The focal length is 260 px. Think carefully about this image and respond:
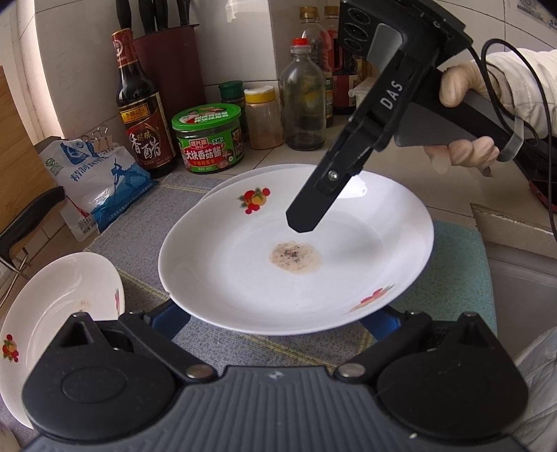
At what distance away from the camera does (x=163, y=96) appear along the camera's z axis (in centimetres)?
33.5

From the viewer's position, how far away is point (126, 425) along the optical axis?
1.42 inches

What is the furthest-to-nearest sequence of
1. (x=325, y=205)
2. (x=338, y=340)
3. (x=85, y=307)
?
(x=85, y=307), (x=338, y=340), (x=325, y=205)

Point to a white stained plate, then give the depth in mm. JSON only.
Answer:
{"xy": [244, 278], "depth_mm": 161}

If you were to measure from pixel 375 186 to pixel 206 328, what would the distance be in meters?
0.165

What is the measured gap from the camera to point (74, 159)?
0.876 ft

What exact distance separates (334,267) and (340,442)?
130 millimetres

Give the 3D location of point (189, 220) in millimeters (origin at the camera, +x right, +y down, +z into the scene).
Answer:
(-64, -10, 183)

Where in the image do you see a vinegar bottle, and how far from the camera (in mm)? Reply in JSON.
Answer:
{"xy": [143, 115], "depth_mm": 303}

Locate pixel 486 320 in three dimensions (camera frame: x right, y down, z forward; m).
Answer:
(0.171, 0.071, 0.149)

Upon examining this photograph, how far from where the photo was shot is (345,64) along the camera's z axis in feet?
1.460

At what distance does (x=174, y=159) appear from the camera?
0.379m

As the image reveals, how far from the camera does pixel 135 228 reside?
277 mm

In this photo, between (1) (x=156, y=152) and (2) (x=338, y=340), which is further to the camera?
(1) (x=156, y=152)

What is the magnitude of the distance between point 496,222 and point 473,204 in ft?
0.161

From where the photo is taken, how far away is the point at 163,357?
6.4 centimetres

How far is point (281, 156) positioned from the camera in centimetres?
37.7

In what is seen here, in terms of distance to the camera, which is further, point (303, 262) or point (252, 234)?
point (252, 234)

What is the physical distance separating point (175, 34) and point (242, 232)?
35.3 centimetres
